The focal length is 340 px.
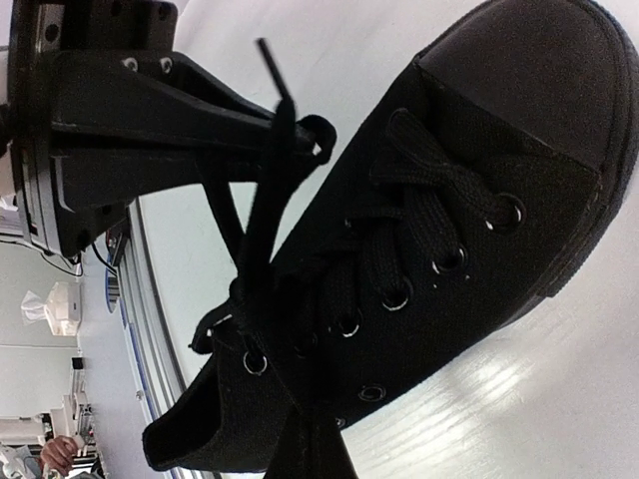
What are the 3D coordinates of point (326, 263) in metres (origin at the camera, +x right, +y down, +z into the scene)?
(0.004, 0.007, 0.097)

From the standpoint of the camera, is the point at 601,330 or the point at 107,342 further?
the point at 107,342

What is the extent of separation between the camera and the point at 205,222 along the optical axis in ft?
0.851

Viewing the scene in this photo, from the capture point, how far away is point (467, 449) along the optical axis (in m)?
0.104

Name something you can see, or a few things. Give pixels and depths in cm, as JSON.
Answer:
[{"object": "shoe", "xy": [449, 221], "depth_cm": 7.5}]

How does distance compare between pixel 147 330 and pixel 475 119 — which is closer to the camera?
pixel 475 119

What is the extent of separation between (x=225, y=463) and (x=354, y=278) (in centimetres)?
9.6

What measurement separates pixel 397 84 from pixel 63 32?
0.383 feet

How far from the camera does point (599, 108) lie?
0.056m

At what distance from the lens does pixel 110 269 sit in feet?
1.441

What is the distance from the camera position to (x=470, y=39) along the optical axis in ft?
0.268

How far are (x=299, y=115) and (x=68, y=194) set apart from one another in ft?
0.452

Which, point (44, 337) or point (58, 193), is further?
point (44, 337)

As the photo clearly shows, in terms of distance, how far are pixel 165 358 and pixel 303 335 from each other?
23.9 centimetres

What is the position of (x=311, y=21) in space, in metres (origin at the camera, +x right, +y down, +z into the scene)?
(-0.001, -0.145, 0.197)

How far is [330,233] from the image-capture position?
4.37 inches

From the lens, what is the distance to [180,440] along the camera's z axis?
0.444ft

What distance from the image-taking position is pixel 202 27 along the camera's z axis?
345 millimetres
